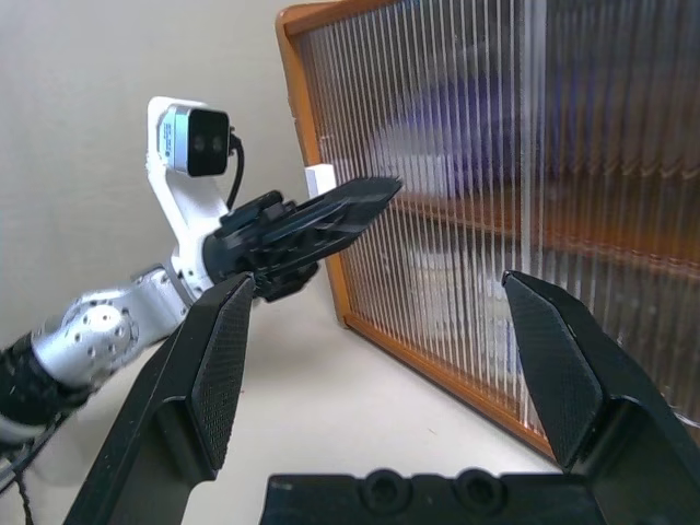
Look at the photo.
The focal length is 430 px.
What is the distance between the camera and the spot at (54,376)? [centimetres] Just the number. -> 26.7
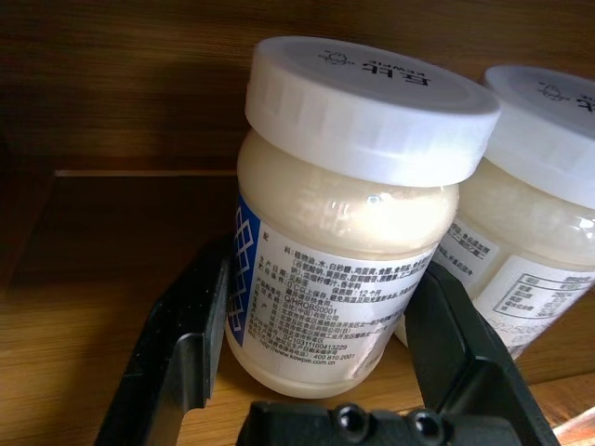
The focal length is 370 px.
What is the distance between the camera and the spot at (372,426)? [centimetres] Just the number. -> 6.1
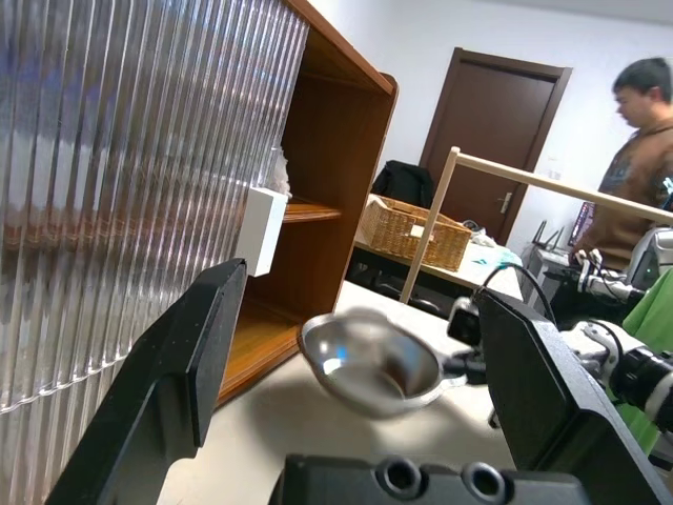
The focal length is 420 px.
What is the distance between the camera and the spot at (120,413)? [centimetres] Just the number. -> 6.5
